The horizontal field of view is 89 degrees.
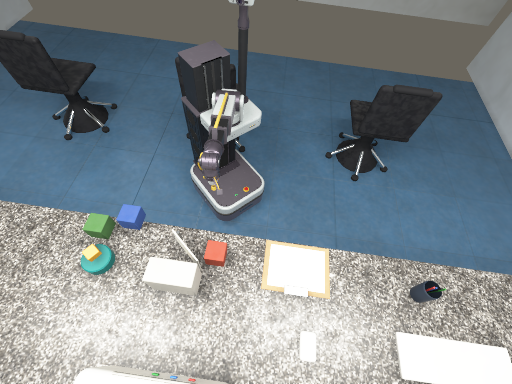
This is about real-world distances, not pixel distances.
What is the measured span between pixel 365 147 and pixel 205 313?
214.3cm

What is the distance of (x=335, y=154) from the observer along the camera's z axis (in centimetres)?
276.6

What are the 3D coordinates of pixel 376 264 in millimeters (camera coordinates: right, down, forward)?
(600, 361, 1305)

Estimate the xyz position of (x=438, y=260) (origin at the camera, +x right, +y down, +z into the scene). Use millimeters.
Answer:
(1545, 580, 2219)

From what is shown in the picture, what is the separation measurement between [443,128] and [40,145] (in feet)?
14.33

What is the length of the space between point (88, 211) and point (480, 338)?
8.865 feet

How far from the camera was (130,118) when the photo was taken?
9.336ft

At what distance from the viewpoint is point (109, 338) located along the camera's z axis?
42.04 inches

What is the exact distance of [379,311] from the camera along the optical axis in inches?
46.84

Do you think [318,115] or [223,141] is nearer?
[223,141]

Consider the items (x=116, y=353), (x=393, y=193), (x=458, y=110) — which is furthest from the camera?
(x=458, y=110)

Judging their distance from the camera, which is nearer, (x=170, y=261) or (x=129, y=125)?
(x=170, y=261)

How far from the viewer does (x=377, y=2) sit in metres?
4.45

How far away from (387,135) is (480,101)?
2.32 meters

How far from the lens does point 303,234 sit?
226.3 centimetres

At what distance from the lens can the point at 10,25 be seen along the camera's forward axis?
3.58 m

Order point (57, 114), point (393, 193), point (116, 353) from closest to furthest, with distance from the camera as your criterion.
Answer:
point (116, 353) < point (393, 193) < point (57, 114)

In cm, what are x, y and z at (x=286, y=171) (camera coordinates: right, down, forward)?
(30.3, -20.4, 260.7)

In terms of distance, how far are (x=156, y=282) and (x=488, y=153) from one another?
3.62 m

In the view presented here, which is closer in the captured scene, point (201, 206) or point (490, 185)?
point (201, 206)

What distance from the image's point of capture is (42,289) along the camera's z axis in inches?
45.15

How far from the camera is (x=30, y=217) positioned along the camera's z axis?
131.6 centimetres

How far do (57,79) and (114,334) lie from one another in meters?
2.09
